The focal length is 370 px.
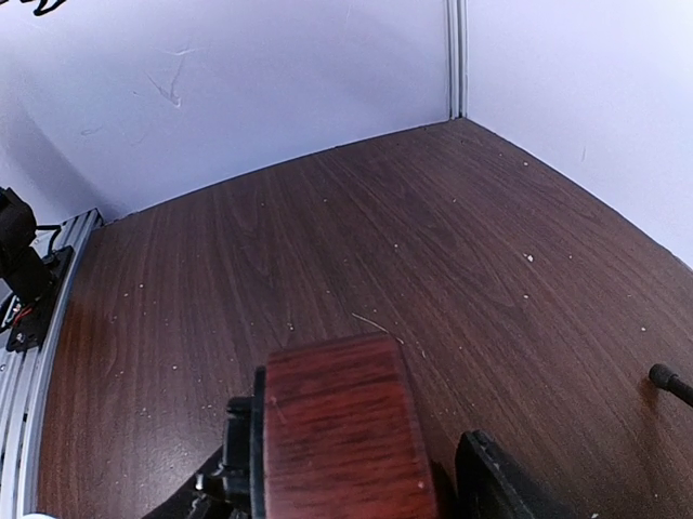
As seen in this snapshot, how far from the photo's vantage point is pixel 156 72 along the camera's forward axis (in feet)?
1.54

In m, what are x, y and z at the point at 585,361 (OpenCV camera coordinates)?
(0.191, 0.086, 0.250)

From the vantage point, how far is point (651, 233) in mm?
352

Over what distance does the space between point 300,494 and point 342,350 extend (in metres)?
0.03

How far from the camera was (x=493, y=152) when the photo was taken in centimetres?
52.3

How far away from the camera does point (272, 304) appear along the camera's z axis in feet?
1.12

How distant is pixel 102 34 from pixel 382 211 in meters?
0.50

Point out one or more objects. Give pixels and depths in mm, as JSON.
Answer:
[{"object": "metronome", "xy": [336, 427], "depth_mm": 51}]

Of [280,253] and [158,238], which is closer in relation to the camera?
[280,253]

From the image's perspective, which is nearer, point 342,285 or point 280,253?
point 342,285

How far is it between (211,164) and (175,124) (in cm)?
9.7

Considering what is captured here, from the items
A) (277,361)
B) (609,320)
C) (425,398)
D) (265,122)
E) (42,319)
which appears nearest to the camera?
(277,361)

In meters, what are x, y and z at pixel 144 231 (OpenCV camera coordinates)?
(-0.299, -0.036, 0.473)

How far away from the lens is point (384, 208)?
1.446 ft

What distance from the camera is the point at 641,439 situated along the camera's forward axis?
0.19 m

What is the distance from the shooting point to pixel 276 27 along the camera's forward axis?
1.625 ft

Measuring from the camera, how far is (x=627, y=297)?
0.29 meters

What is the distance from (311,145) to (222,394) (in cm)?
48.8
